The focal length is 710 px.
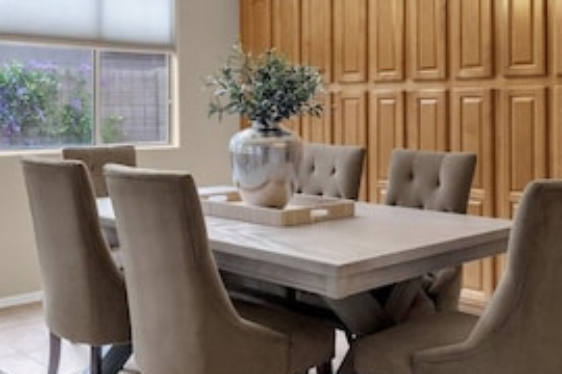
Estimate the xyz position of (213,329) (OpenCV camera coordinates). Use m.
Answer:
(-0.21, 0.43, 2.24)

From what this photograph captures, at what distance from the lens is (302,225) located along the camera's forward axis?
9.05ft

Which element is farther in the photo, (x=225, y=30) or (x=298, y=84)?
(x=225, y=30)

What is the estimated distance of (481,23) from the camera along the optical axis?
4.04m

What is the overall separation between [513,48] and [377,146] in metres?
1.10

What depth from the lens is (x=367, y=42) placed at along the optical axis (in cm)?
464

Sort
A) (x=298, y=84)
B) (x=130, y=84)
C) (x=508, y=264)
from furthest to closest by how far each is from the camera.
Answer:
(x=130, y=84)
(x=298, y=84)
(x=508, y=264)

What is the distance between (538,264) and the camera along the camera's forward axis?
2.05 metres

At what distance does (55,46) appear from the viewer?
463cm

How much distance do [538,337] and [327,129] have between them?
297cm

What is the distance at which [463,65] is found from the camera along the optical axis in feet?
13.6

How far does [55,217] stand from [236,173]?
2.37 ft

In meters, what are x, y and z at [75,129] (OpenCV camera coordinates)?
(-1.39, -0.40, 4.83)

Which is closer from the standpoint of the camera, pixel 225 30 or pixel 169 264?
pixel 169 264

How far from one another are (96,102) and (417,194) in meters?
2.54

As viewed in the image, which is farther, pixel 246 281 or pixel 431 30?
pixel 431 30

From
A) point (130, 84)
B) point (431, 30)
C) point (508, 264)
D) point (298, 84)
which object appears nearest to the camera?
point (508, 264)

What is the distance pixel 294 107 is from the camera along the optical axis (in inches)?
111

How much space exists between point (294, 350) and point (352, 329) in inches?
11.7

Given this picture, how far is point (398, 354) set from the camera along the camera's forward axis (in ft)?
7.60

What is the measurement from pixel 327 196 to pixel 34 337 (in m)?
1.77

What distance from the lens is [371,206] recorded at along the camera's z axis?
10.7 ft

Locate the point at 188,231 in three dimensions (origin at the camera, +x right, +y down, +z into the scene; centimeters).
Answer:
(-28, 13, 217)
